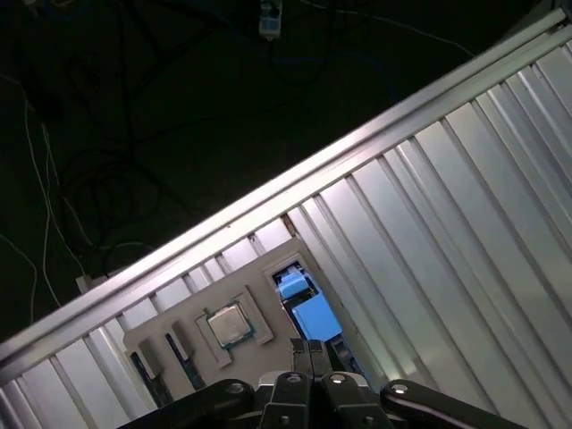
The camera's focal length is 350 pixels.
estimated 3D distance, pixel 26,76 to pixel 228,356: 134.9 cm.
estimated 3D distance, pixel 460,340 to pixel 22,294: 136.4 cm.
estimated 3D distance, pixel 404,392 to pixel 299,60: 127.3 cm.
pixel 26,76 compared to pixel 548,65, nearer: Pixel 548,65.
